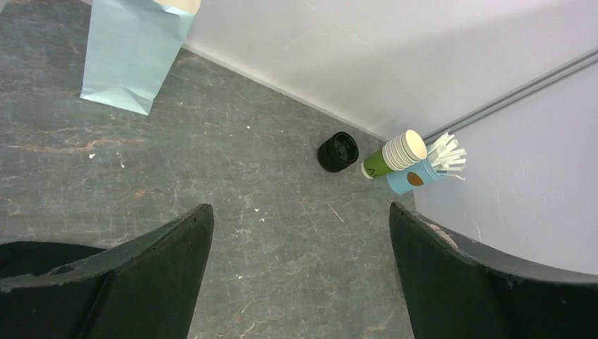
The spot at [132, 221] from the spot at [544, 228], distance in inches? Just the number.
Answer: 36.8
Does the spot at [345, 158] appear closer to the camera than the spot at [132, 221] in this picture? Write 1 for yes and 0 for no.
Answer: 0
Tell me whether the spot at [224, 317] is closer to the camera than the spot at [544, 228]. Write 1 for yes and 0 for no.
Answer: 1
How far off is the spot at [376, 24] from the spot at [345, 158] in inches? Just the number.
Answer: 13.1
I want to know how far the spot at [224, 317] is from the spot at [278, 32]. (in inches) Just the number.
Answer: 24.1
